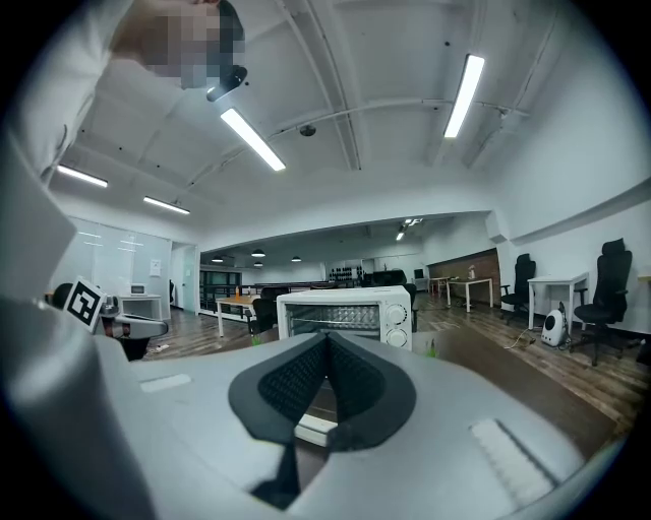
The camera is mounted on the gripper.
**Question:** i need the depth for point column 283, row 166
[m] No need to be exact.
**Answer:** 2.08 m

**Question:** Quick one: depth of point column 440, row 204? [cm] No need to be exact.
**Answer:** 239 cm

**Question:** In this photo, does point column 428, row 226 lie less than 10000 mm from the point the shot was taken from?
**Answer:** Yes

